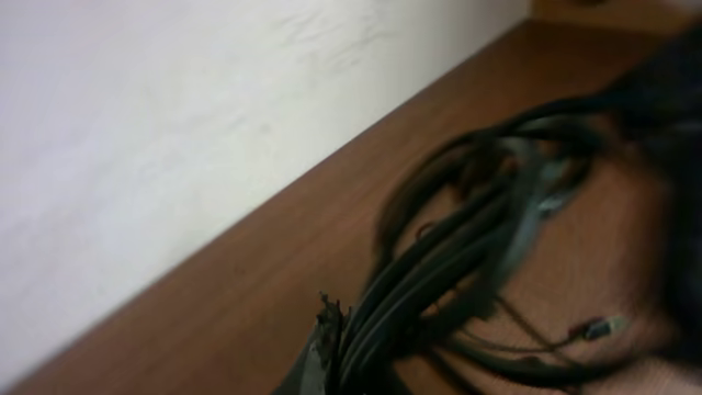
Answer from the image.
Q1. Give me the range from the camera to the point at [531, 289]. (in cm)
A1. Somewhere near 34.1 cm.

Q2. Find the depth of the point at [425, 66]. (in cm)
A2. Somewhere near 61.7 cm.

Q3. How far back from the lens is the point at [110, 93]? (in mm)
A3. It's about 335 mm away.

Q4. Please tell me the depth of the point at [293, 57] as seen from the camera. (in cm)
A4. I'd say 44.6 cm.

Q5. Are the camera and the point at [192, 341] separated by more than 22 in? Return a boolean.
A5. False

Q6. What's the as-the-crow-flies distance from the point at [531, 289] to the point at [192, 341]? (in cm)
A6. That's roughly 35.1 cm.

